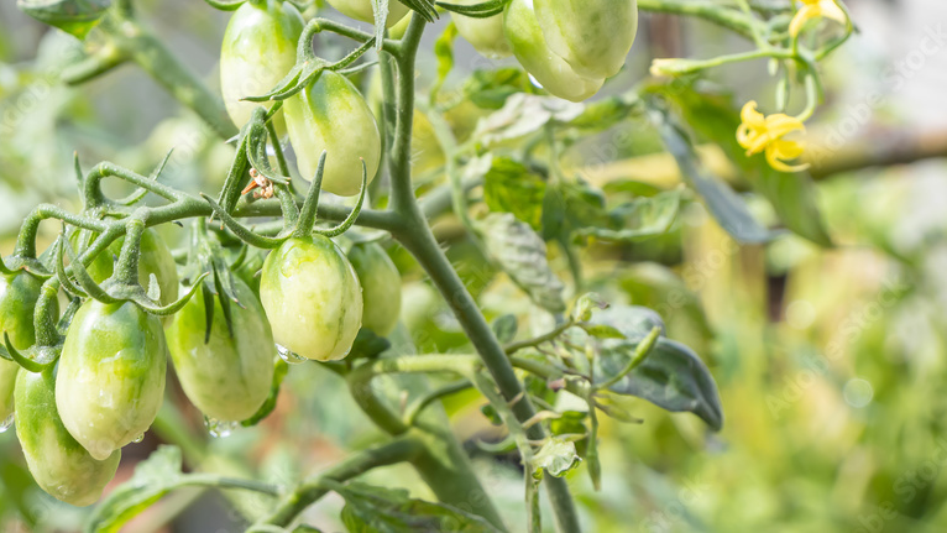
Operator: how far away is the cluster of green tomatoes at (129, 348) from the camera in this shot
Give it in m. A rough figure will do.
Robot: 0.39 meters
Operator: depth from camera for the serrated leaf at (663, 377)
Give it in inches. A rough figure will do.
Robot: 19 inches
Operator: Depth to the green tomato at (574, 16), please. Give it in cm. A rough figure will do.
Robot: 39 centimeters
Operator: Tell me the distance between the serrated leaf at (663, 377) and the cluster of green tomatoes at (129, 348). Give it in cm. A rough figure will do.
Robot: 19 centimeters
